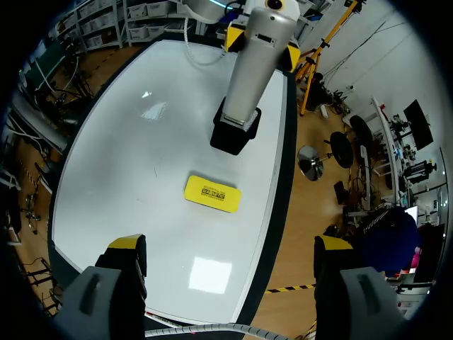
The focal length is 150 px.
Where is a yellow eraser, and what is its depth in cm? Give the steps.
Position in the image: (203, 191)
Edges: (186, 186), (238, 202)
Apparent size = sqrt((238 - 186)^2 + (202 - 186)^2) = 54 px
Real size ≈ 10.7 cm
Distance from the camera = focal length * real size / apparent size = 150 * 10.7 / 54 = 29.7 cm
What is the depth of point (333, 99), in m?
1.88
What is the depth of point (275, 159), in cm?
37.1
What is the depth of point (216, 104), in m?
0.37
